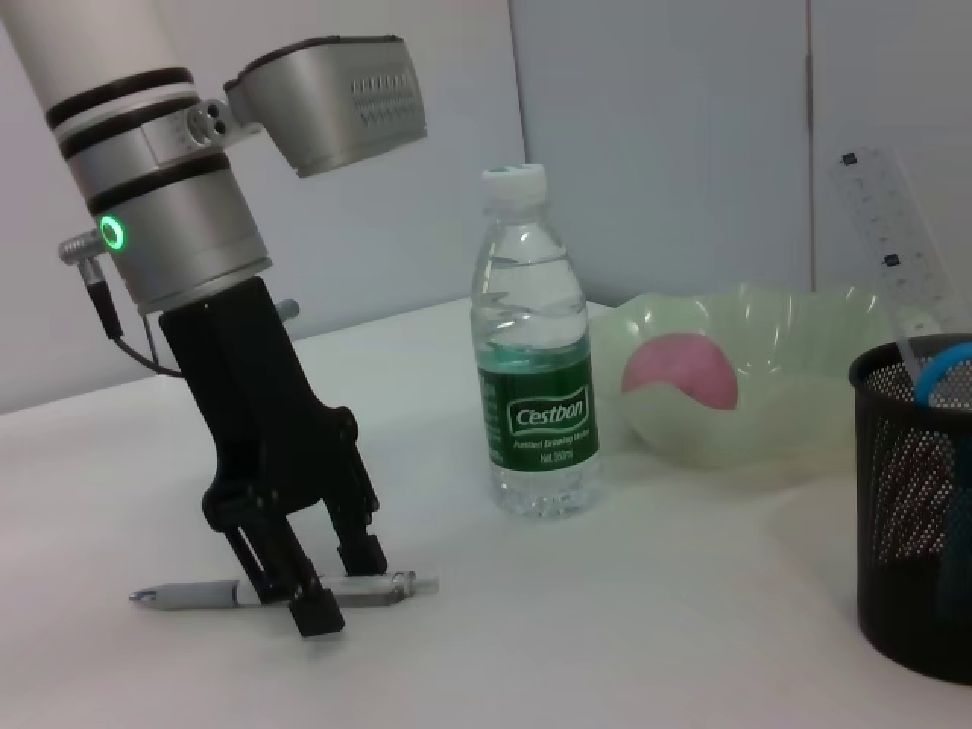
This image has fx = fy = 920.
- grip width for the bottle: 0.057m
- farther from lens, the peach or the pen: the peach
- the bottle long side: 0.179m
